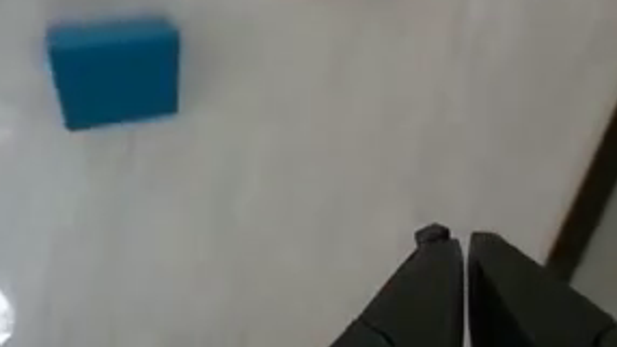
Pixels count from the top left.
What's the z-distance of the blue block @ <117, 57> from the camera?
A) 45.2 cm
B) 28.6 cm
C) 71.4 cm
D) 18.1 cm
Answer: D
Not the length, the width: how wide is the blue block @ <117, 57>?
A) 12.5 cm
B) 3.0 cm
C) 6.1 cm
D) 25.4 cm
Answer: B
